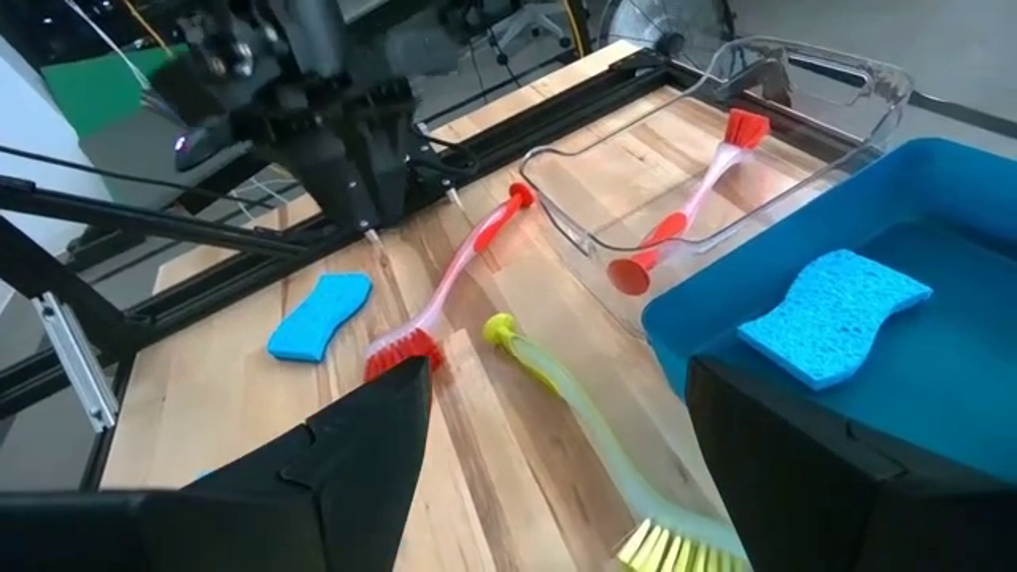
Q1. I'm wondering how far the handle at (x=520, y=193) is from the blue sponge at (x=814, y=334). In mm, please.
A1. 323

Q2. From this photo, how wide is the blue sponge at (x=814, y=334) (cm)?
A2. 6.8

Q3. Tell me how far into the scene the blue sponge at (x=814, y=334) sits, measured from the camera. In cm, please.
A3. 33.2

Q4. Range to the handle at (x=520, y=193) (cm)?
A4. 55.7

